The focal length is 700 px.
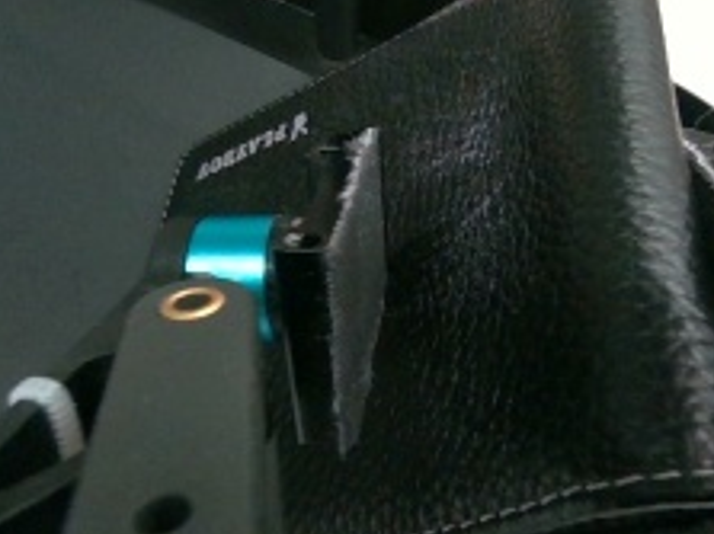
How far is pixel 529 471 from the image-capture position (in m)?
0.081

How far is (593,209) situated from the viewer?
85mm

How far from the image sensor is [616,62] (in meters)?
0.091

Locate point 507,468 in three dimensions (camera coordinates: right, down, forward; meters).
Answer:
(0.018, 0.024, 0.084)

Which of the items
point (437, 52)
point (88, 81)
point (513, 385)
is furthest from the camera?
point (88, 81)

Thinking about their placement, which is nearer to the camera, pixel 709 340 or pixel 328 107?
pixel 709 340

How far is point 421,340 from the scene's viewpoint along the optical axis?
0.100 meters

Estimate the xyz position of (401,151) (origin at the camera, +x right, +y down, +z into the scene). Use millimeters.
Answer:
(8, -19, 117)

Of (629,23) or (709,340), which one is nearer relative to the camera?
(709,340)

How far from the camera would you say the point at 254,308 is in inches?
2.97

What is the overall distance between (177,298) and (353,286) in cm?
2.2

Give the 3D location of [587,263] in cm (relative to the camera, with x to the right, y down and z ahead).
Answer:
(2.8, 0.0, 8.3)

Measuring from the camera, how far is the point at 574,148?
0.295 ft

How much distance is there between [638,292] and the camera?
3.04 inches

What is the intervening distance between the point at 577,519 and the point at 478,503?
14 mm

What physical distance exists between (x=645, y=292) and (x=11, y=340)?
128 millimetres

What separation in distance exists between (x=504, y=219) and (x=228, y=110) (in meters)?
0.110

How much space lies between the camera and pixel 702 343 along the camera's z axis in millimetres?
73

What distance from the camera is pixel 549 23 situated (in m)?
0.102

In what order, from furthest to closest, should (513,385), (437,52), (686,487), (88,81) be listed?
(88,81), (437,52), (513,385), (686,487)

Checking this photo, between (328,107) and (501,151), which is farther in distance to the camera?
(328,107)
